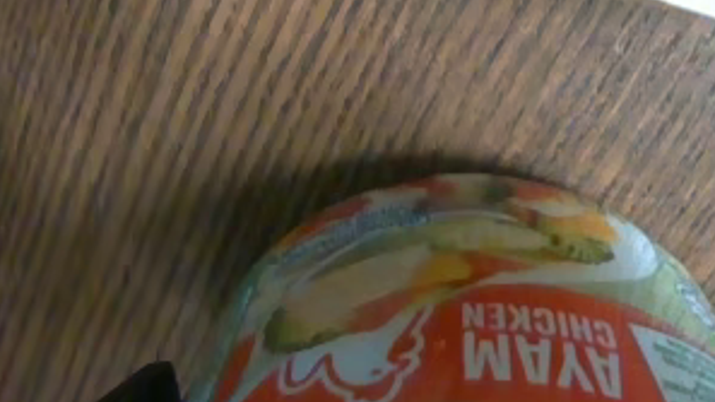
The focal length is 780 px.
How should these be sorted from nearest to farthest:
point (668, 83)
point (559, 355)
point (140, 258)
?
point (559, 355) → point (668, 83) → point (140, 258)

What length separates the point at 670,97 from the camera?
0.289ft

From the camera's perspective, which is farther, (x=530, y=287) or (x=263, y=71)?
(x=263, y=71)

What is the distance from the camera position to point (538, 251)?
0.077 metres

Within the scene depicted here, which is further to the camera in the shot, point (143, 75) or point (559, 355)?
point (143, 75)

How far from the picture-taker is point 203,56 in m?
0.094

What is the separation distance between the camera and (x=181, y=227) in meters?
0.106

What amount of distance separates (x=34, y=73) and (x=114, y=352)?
0.041 metres

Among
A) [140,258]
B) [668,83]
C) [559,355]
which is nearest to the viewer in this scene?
[559,355]

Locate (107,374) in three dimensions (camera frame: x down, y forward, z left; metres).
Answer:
(0.024, 0.120, 0.035)

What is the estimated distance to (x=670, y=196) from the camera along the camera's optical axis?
9.4 centimetres

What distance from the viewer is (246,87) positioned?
0.096m

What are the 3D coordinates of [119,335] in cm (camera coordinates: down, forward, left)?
(1.8, 11.6, 3.2)

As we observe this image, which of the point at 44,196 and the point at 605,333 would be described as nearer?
the point at 605,333

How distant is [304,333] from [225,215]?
0.035 metres

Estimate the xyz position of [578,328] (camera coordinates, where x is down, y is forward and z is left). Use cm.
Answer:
(1.1, 6.7, -1.9)

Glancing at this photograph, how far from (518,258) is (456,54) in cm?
2.7

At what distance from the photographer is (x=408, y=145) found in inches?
3.78

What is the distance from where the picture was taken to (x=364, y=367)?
6.5 centimetres

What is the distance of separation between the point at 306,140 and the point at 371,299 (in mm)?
30

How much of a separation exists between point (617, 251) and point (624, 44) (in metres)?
0.024

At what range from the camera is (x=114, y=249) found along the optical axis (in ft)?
0.359
